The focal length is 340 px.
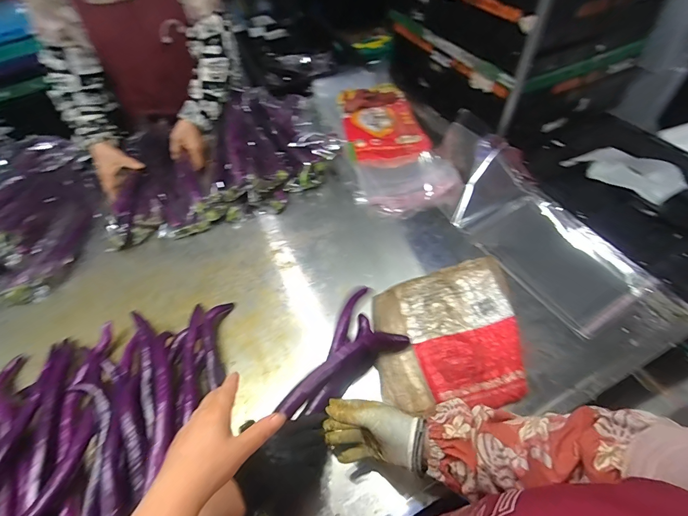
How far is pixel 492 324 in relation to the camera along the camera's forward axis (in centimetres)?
62.4

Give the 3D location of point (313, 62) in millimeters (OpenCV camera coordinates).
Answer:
(-123, -779, 1363)

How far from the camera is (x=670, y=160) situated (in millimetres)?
776

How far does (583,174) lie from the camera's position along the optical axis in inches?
32.17

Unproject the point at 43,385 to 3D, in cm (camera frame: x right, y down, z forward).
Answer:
(-52.2, 22.1, 59.4)

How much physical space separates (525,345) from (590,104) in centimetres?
66.0

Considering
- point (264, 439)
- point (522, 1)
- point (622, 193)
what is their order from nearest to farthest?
point (264, 439) → point (522, 1) → point (622, 193)

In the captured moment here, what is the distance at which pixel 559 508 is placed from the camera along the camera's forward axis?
9.23 inches

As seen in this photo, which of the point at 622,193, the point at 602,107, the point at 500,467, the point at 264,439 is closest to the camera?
the point at 264,439

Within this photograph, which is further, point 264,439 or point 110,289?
point 110,289

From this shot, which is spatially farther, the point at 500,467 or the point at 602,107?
the point at 602,107

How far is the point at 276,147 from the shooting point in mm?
921

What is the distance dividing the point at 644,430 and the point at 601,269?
0.431 m

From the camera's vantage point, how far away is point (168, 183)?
87.6cm

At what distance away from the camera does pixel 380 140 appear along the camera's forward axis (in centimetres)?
93.4

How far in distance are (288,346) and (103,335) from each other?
0.357 meters

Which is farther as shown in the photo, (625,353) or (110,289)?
(110,289)

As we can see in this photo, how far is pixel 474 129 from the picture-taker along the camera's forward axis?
828mm

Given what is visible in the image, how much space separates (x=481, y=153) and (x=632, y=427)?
0.651 meters

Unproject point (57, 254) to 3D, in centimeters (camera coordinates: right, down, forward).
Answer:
(-66.1, -0.8, 79.0)

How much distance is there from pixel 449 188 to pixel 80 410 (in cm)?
85.9

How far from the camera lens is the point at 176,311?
0.708 meters

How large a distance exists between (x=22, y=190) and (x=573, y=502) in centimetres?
112.6
